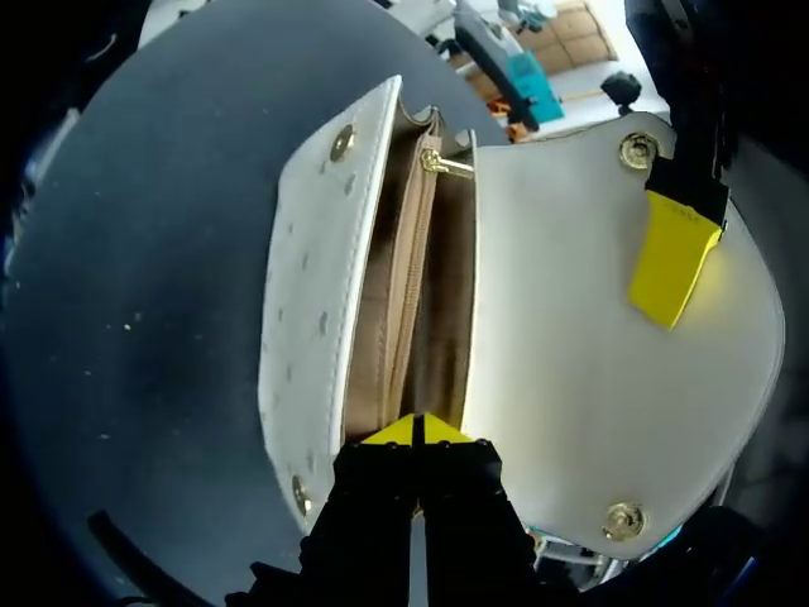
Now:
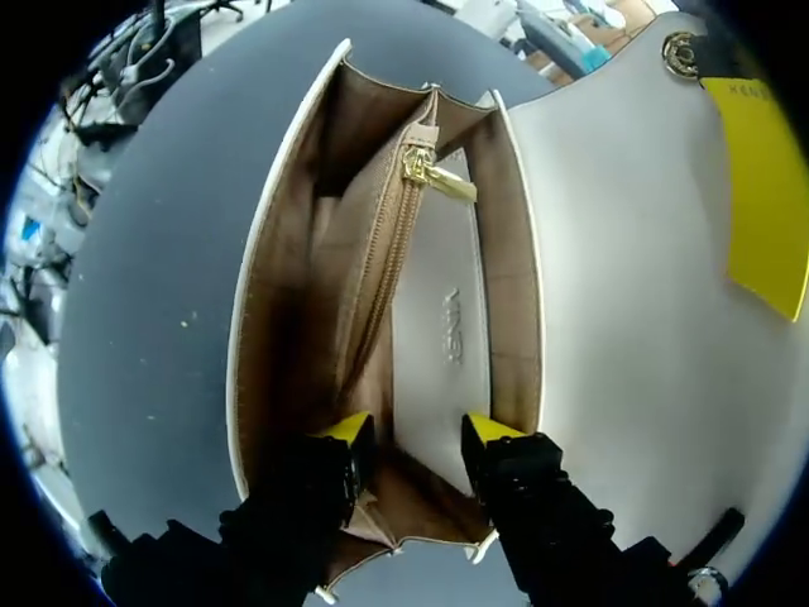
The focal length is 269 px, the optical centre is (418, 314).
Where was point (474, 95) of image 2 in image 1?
hidden
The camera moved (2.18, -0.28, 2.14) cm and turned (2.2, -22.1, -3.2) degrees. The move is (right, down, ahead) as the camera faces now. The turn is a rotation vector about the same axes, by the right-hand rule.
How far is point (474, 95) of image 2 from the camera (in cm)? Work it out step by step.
Match in image 1: hidden, so can't triangulate
Depth ≈ 24.4 cm
